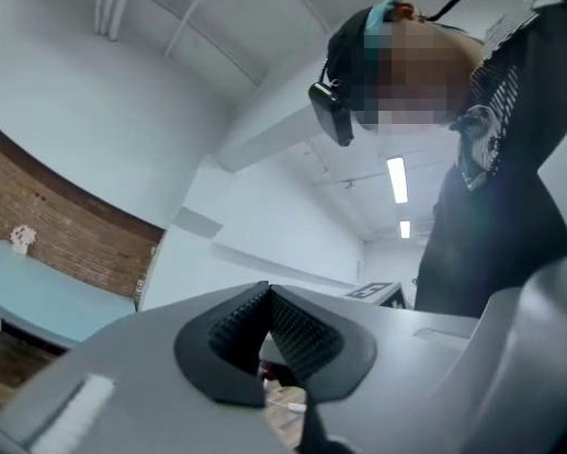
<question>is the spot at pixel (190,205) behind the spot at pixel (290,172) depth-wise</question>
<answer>no</answer>
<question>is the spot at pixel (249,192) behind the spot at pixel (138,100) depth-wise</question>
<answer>yes</answer>
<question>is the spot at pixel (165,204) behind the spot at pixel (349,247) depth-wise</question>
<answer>no</answer>
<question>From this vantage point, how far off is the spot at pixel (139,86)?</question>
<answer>90 centimeters</answer>
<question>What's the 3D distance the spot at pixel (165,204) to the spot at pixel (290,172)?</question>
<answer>191 centimeters</answer>
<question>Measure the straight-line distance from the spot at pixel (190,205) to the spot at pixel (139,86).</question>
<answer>136 centimeters</answer>
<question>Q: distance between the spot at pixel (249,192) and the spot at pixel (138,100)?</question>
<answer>157 centimeters</answer>
